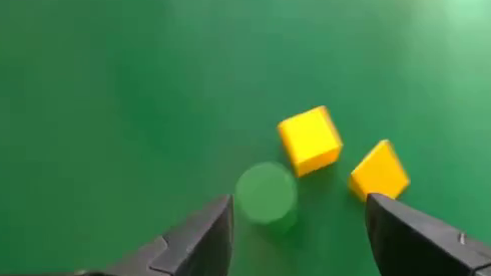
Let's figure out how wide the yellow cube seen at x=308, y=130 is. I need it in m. Approximately 0.033 metres
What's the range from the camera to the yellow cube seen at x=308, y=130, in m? Approximately 0.204 metres
